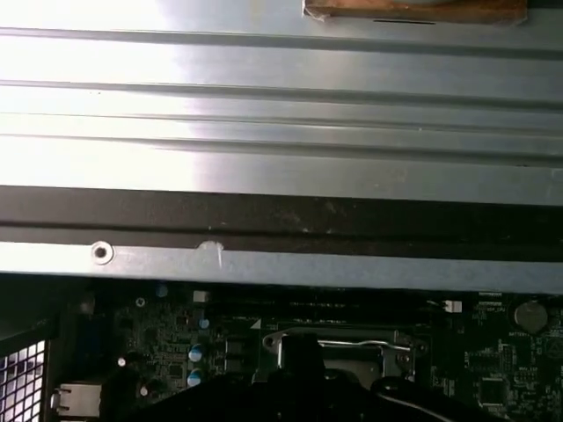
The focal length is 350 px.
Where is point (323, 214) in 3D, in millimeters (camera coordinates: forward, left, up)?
(72, -9, 0)

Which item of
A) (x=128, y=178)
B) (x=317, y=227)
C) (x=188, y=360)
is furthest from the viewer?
(x=128, y=178)

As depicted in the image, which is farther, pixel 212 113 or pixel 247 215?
pixel 212 113

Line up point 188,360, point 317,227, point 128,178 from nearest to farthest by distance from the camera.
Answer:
point 317,227, point 188,360, point 128,178

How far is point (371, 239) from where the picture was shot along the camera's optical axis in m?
0.072

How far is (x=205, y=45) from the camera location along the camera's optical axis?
253 millimetres

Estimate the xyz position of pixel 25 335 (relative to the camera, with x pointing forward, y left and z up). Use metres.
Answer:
(0.164, 0.121, -0.057)

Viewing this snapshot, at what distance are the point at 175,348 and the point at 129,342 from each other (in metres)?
0.029

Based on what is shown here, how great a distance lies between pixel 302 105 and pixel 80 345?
0.691 ft

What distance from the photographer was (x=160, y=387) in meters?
0.214

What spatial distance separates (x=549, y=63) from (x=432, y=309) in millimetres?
201

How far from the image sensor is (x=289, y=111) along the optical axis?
0.823 feet

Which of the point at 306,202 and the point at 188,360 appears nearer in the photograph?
the point at 306,202

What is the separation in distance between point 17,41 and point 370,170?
27.4 cm

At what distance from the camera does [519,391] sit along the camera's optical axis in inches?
8.46

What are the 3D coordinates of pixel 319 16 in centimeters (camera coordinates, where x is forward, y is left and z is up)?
(25.3, -2.9, 14.5)

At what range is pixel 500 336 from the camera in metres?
0.217

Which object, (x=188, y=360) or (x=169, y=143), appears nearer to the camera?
(x=188, y=360)

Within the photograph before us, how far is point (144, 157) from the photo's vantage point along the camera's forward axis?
248 mm

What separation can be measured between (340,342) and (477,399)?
0.093m

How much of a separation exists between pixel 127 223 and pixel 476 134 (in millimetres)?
256

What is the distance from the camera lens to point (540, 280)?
72 millimetres

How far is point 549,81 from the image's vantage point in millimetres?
250
